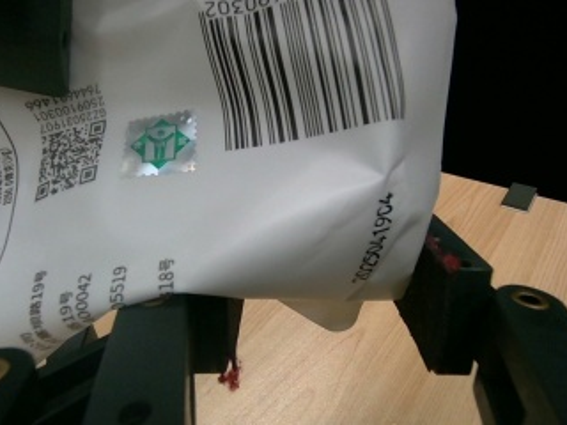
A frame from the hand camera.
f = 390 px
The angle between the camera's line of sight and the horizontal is 32 deg.
